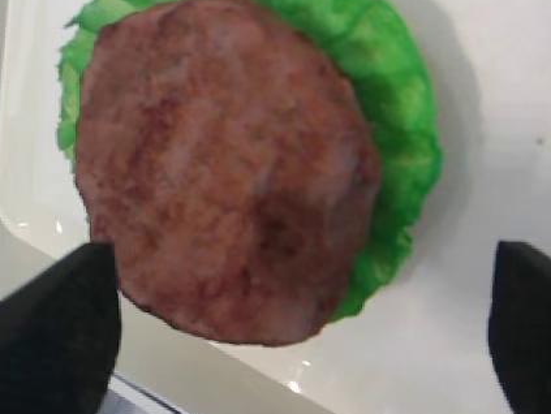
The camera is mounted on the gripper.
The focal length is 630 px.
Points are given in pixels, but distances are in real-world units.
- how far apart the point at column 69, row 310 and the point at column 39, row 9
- Going straight from the point at column 69, row 310 to the point at column 39, row 9 covers 6.6 inches.
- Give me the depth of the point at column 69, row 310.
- From the viewpoint of this photo, the point at column 69, row 310 is 4.0 inches away.
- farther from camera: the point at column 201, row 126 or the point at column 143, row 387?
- Seen from the camera, of the point at column 201, row 126 and the point at column 143, row 387 the further one is the point at column 143, row 387.
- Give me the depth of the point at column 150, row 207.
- The range from the camera to the point at column 150, row 207 is 6.2 inches.
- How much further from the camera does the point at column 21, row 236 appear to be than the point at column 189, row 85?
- The point at column 21, row 236 is more remote from the camera than the point at column 189, row 85 by 4.7 inches.
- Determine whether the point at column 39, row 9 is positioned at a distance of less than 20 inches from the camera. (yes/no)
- yes
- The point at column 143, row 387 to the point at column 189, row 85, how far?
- A string stretched from the point at column 143, row 387 to the point at column 189, row 85 would measure 4.6 inches.
